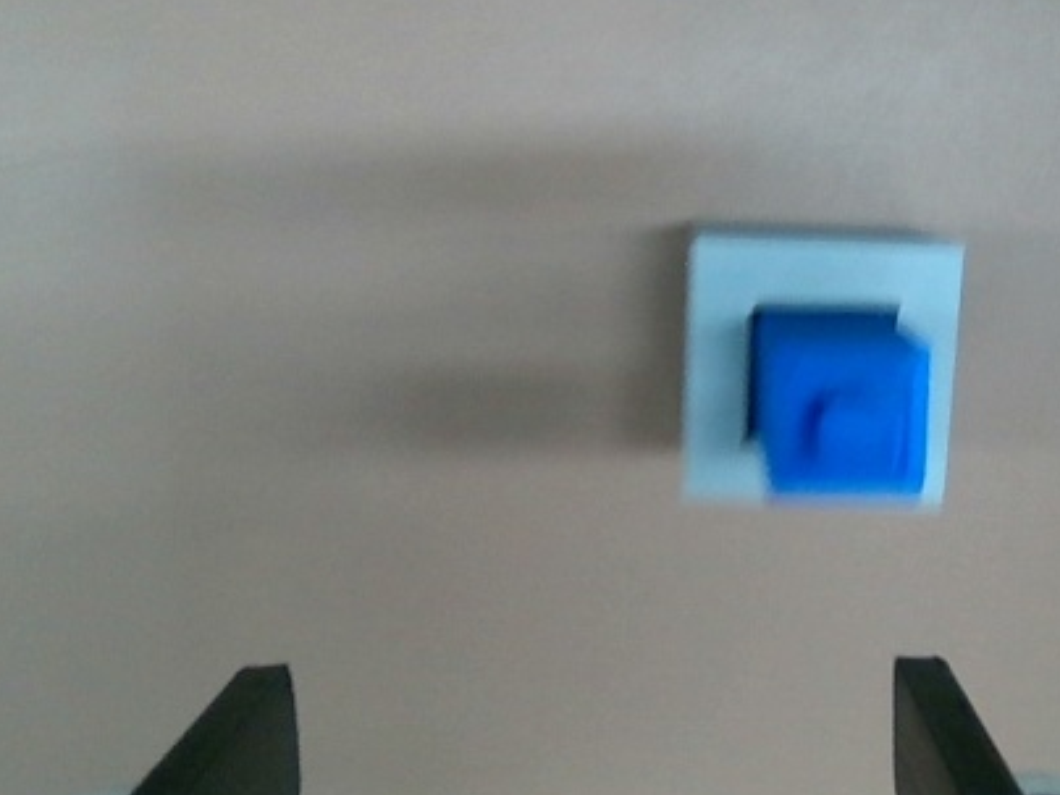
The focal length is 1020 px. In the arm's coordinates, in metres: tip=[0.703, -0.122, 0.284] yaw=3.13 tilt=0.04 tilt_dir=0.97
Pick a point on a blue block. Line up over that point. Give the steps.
Blue block: at (843, 407)
Where the gripper would land: (660, 331)
Error right in the picture ≈ 0.060 m
Error up in the picture ≈ -0.006 m
Picture right, in the arm's axes = (cos(yaw), sin(yaw)) = (cos(3.13), sin(3.13)) = (-1.000, 0.012)
Picture up, in the arm's axes = (-sin(yaw), cos(yaw)) = (-0.012, -1.000)
Move = error right * picture right + error up * picture up = 0.060 * (-1.000, 0.012) + (-0.006) * (-0.012, -1.000) = (-0.060, 0.007) m
Goal = tip + move = (0.703, -0.122) + (-0.060, 0.007) = (0.643, -0.115) m
Length of the move = sqrt((-0.060)^2 + 0.007^2) = 0.060 m
Lined up to begin with (within 0.02 m)? 0.060 >= 0.02, so no
